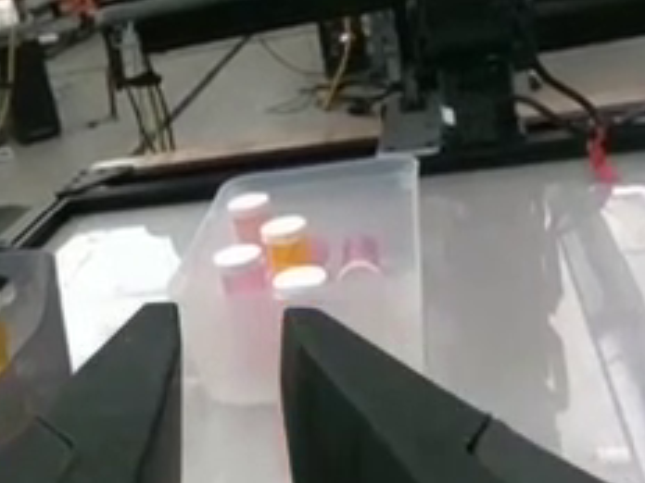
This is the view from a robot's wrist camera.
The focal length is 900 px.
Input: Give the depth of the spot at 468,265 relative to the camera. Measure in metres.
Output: 0.452 metres
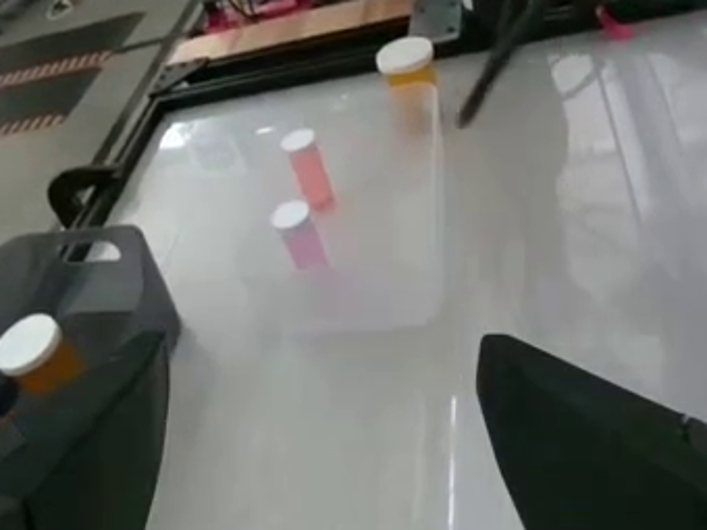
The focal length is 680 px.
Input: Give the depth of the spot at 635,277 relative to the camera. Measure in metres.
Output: 0.420 metres
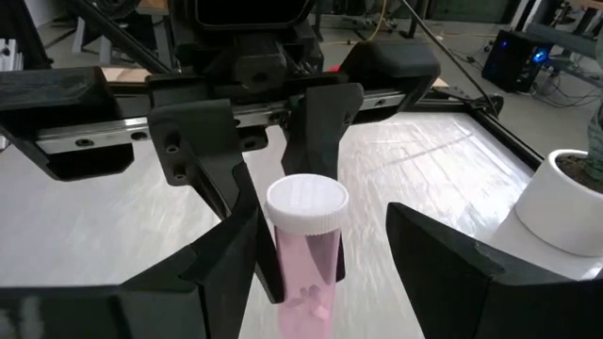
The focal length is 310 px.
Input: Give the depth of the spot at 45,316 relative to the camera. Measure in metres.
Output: 0.036 metres
